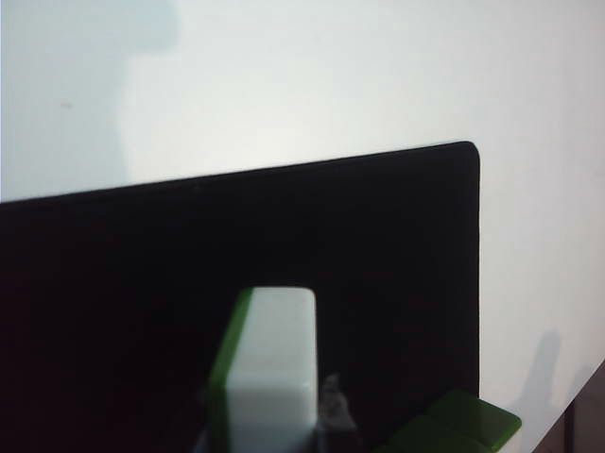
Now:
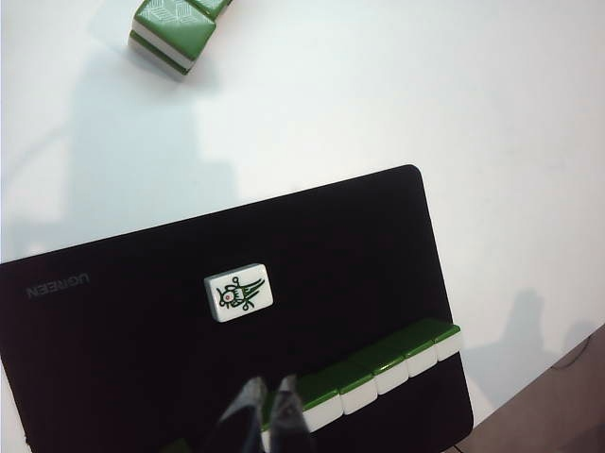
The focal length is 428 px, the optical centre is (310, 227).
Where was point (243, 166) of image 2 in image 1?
[203, 93]
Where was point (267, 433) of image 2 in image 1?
out of view
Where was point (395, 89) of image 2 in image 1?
[469, 10]
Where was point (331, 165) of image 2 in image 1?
[365, 123]
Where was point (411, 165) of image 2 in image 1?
[470, 143]
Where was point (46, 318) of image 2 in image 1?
out of view
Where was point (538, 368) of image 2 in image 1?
[543, 428]
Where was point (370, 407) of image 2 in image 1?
out of view
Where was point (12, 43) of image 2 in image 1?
out of view
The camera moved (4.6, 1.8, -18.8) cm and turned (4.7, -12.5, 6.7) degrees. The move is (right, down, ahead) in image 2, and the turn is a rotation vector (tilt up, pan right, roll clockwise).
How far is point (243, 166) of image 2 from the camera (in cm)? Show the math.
Same point in image 1: (203, 93)
Lens distortion: small
Without the rotation = (203, 93) rotated by (-4.7, 12.5, -6.7) degrees = (288, 142)
Shift in x = 288 - 243 = 45 px
Pixels from centre = 288 - 310 = -22 px
Depth = (focal length * move right - pixels from centre * move ahead) / shift = (428 * 4.6 - (-22) * (-18.8)) / 45 = (1968.8 - 413.6) / 45 = 1555.2 / 45 = 34.6 cm
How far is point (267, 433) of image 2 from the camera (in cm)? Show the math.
Same point in image 1: out of view, so can't triangulate
Depth by eye ≈ 30.2 cm
